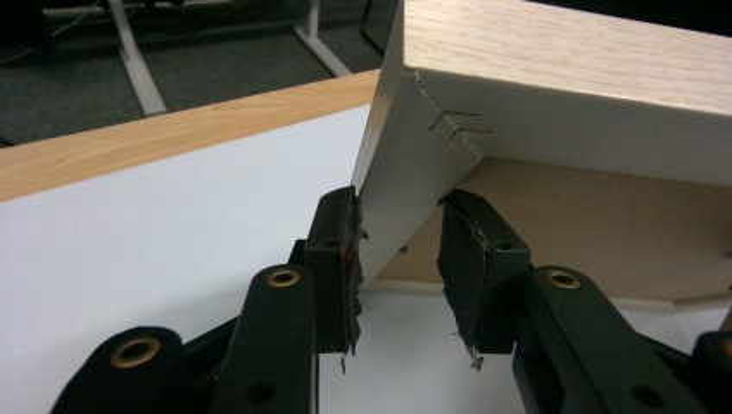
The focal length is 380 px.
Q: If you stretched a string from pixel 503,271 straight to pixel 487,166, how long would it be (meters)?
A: 0.036 meters
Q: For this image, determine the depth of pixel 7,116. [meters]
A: 1.160 meters
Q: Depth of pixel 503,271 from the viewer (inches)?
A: 3.0 inches
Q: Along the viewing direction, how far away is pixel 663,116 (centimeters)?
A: 7.5 centimeters
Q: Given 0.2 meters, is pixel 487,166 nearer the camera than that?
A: yep
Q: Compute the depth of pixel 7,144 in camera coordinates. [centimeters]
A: 108.7 centimeters
